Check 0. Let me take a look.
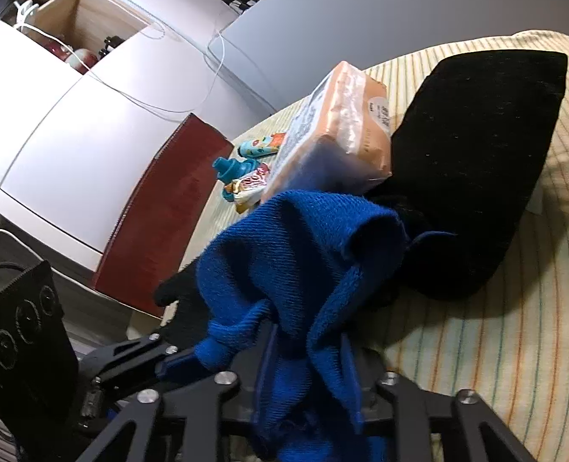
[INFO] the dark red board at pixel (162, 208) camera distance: 33.2 cm.
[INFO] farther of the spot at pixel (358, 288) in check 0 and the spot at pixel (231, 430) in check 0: The spot at pixel (358, 288) in check 0.
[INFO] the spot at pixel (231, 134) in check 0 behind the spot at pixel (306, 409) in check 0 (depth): 58.7 cm.
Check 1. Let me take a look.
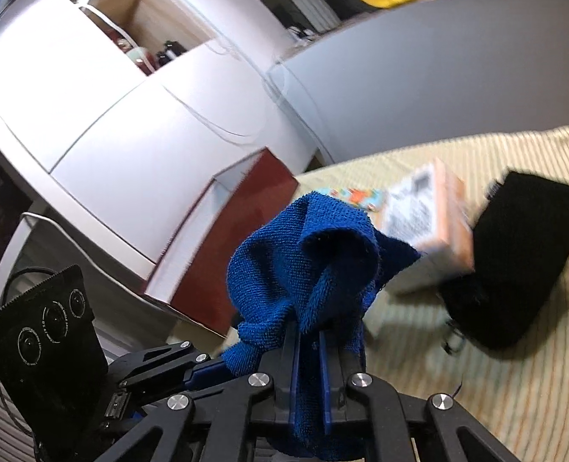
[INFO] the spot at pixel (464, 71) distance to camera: 42.7 cm.
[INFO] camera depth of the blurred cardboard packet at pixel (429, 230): 16.3 cm.
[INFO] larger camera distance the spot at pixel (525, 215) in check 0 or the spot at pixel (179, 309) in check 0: The spot at pixel (179, 309) in check 0.
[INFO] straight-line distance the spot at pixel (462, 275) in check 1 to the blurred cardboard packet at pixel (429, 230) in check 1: 4.2 cm.
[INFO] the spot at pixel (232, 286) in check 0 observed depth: 12.5 cm.
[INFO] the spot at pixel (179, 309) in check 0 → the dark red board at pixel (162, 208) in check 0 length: 16.1 cm.
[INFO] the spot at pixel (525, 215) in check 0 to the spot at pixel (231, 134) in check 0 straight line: 70.7 cm.
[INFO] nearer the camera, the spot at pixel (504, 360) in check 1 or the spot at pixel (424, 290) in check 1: The spot at pixel (504, 360) in check 1.
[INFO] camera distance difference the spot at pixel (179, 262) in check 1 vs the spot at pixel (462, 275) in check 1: 33.3 cm.
